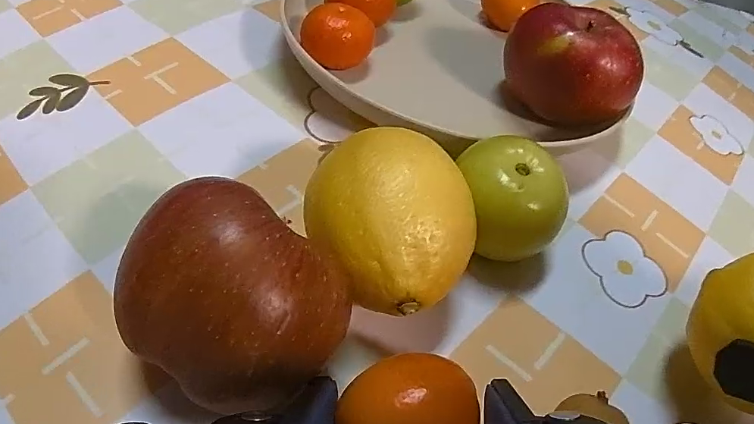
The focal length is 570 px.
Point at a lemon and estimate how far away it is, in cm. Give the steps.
Pixel: (389, 219)
Opposite edges: (342, 142), (447, 293)
Apparent span = √((447 − 342)² + (293 − 142)²) = 184 px
True span ≈ 5.7 cm
Distance from the camera = focal length × true span ÷ apparent span = 570 × 5.7 ÷ 184 = 17.7 cm
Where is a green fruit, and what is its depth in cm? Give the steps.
Pixel: (514, 208)
Opposite edges: (503, 135), (530, 258)
Apparent span = √((530 − 503)² + (258 − 135)²) = 126 px
True span ≈ 4.7 cm
Distance from the camera = focal length × true span ÷ apparent span = 570 × 4.7 ÷ 126 = 21.3 cm
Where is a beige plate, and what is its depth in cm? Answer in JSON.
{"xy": [420, 102], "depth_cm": 27.3}
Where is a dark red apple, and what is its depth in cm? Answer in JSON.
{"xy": [226, 295], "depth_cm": 13.2}
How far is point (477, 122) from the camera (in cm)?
27.1
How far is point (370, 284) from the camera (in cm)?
16.8
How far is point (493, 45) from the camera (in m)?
0.322
